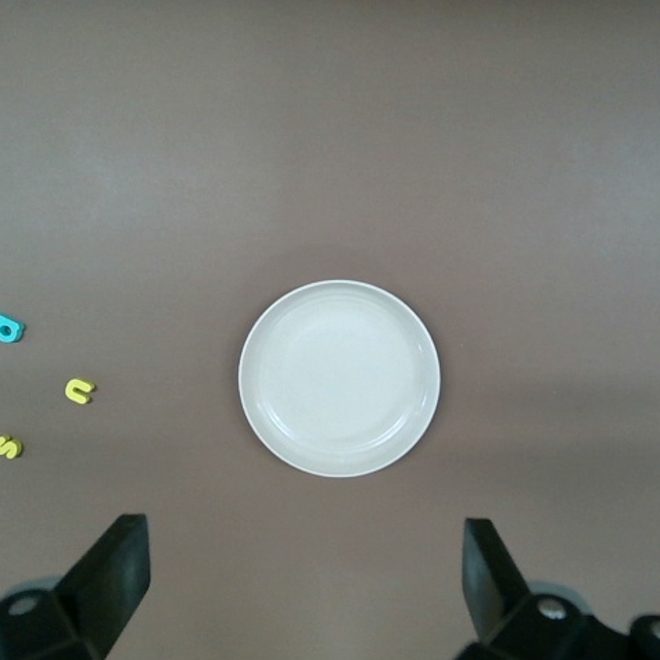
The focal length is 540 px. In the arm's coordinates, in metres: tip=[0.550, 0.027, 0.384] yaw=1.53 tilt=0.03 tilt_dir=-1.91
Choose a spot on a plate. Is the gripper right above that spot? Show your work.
Plate: at (337, 370)
Spot straight below the gripper: (342, 353)
Offset right in the image: about -0.004 m
Offset up in the image: about -0.017 m
Image right, in the arm's axes = (cos(yaw), sin(yaw)) = (cos(1.53), sin(1.53)) = (0.041, 0.999)
Image up, in the arm's axes = (-sin(yaw), cos(yaw)) = (-0.999, 0.041)
Move = offset right * image right + offset up * image up = -0.004 * (0.041, 0.999) + (-0.017) * (-0.999, 0.041) = (0.017, -0.005) m
Goal = tip + move = (0.550, 0.027) + (0.017, -0.005) = (0.567, 0.022) m
Length of the move = sqrt(0.017^2 + (-0.005)^2) = 0.018 m
Lined up (within 0.02 m)? 0.018 < 0.02, so yes
